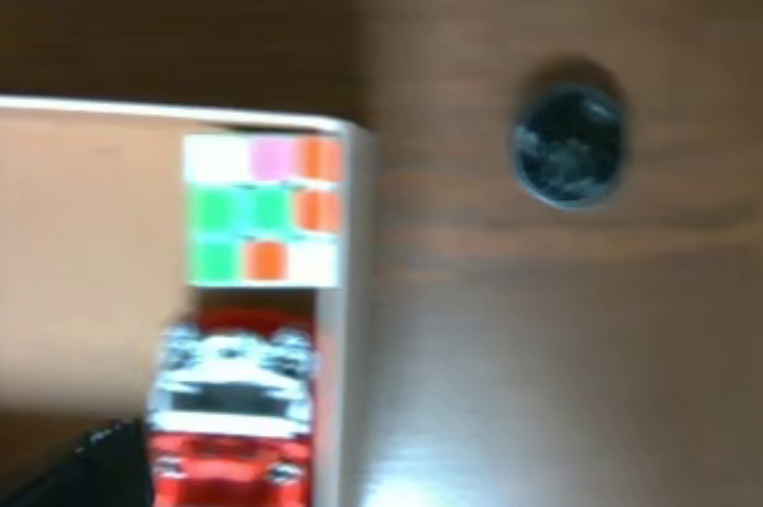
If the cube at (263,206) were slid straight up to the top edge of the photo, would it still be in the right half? no
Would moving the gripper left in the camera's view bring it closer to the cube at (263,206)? yes
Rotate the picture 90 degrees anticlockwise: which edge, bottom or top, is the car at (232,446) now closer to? bottom
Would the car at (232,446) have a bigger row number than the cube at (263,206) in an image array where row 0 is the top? yes
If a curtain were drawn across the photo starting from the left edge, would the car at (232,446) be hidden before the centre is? yes
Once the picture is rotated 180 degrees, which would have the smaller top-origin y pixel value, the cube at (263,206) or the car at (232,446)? the car
